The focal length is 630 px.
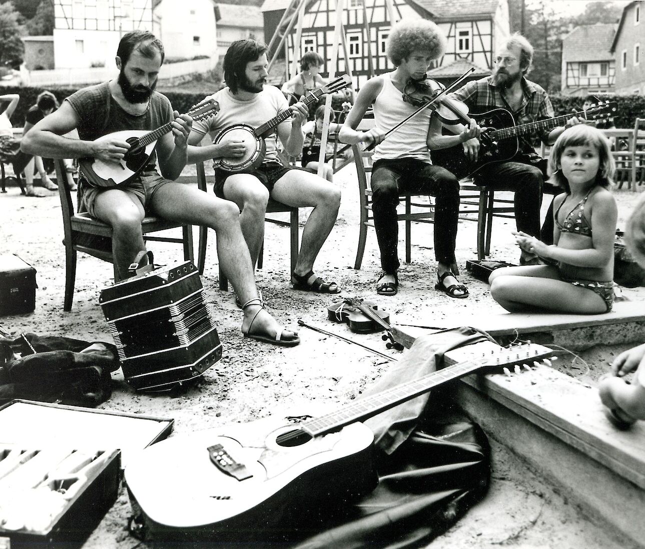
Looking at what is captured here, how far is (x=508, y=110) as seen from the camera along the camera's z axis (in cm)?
464

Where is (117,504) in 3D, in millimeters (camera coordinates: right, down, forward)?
(-603, 675, 1852)

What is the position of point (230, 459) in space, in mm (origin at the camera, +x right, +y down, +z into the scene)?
(-243, 492, 1675)

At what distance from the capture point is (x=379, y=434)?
1962mm

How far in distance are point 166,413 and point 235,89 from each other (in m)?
2.37

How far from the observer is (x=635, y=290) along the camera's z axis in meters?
3.61

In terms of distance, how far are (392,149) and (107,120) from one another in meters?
1.94

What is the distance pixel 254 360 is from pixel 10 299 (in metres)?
1.68

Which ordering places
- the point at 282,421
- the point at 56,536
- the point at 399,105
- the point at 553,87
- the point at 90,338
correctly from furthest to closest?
the point at 553,87, the point at 399,105, the point at 90,338, the point at 282,421, the point at 56,536

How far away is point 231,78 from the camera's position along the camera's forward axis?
13.2ft

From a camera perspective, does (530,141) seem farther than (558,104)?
No

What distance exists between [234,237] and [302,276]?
0.95 meters

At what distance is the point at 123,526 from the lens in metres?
1.74

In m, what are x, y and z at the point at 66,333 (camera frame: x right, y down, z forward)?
(-1.39, 0.32, 3.42)

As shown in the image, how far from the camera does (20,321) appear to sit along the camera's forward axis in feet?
11.9

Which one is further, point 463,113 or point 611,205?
point 463,113

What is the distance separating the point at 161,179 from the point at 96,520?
2318 mm

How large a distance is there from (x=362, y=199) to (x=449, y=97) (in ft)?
3.18

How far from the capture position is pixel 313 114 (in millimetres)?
8445

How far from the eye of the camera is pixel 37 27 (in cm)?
2236

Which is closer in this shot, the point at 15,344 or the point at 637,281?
the point at 15,344

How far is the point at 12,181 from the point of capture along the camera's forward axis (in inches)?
434

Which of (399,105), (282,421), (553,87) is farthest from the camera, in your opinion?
(553,87)
